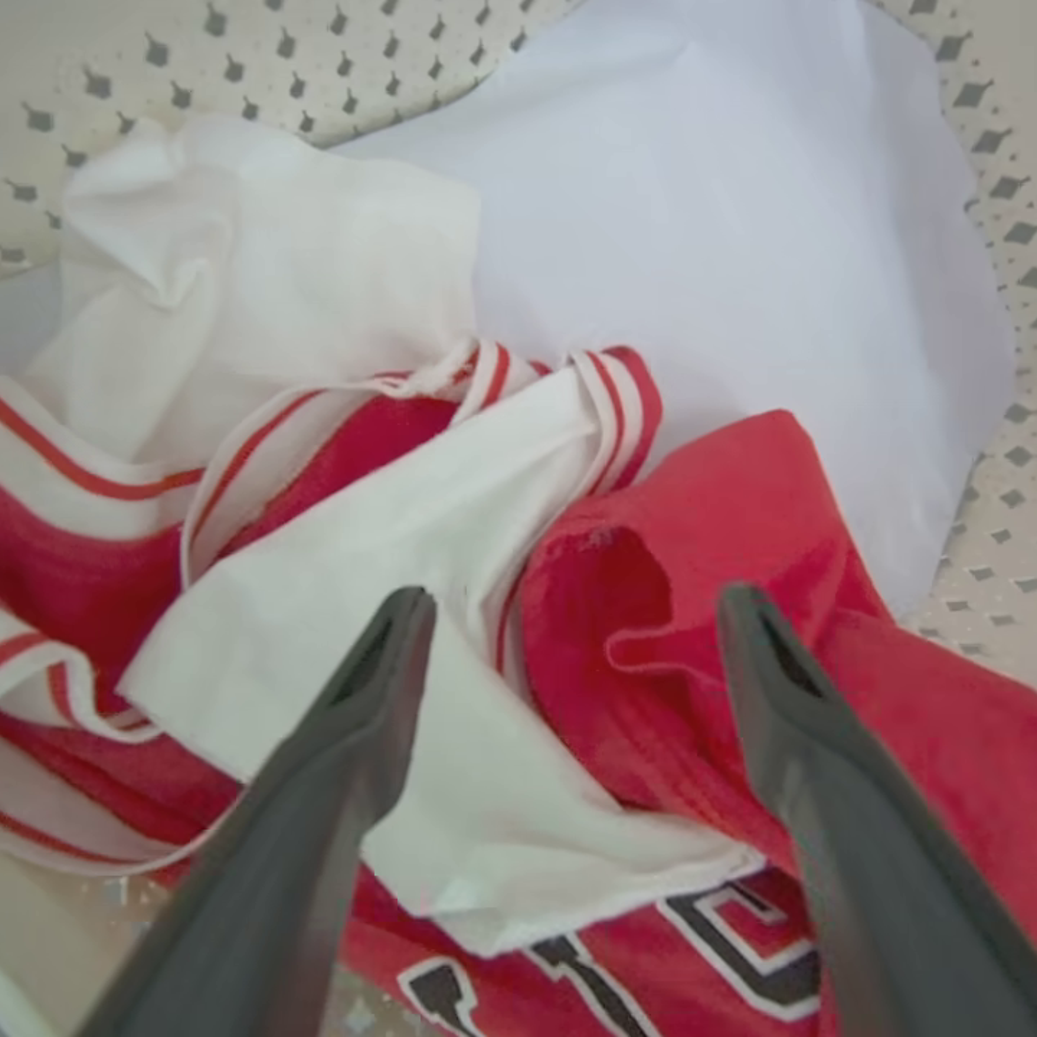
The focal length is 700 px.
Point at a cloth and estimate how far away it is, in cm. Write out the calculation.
Position in the image: (709, 141)
Opposite edges: (511, 57), (1010, 402)
Size in the image = sqrt((1010 - 511)**2 + (402 - 57)**2) = 607 px
Physical size ~ 17.6 cm
Depth = focal length * physical size / size in the image = 700 * 17.6 / 607 = 20.3 cm
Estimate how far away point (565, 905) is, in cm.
12.8
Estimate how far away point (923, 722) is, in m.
0.14
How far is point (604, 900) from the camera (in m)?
0.13
